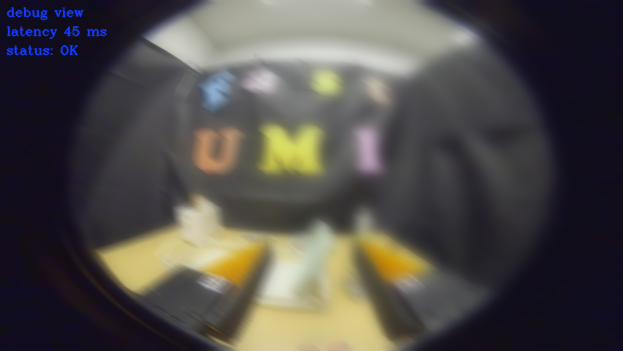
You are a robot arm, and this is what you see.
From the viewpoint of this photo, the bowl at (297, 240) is 70cm away.
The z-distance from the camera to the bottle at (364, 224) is 56cm.
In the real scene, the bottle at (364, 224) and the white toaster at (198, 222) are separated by 65cm, point to point.
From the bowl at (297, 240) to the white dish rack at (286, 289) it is 40cm.
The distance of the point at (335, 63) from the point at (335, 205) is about 127cm.
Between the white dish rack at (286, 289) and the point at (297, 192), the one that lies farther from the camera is the point at (297, 192).
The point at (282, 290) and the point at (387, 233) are 87cm apart.
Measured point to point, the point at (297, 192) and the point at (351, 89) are 93cm apart.
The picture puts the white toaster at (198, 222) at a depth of 50cm.
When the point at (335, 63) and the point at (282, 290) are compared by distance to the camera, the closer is the point at (282, 290).
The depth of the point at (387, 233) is 93cm.
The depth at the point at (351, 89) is 102cm.
